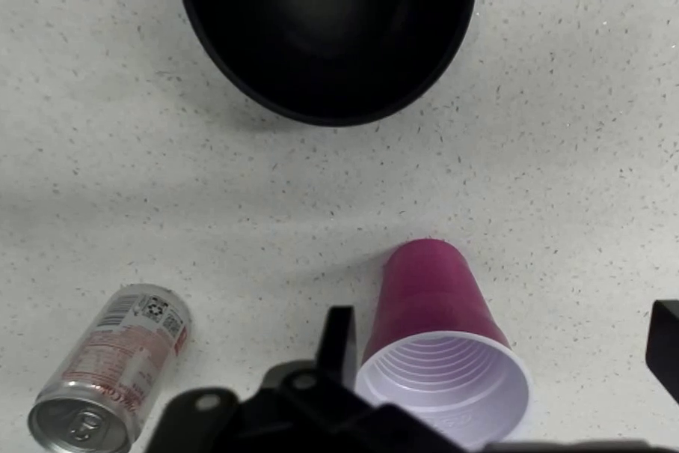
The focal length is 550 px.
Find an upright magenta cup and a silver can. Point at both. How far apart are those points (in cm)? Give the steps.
Upright magenta cup: pixel (431, 300), depth ≈ 28.1 cm
Silver can: pixel (114, 370), depth ≈ 30.4 cm
Difference across the image ≈ 18.0 cm
Depth difference = 30.4 - 28.1 = 2.3 cm
Total distance = sqrt(difference across the image^2 + depth difference^2) = sqrt(18.0^2 + 2.3^2) = 18.1 cm
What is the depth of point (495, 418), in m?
0.295
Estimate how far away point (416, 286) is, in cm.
30.0
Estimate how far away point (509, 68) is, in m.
0.303
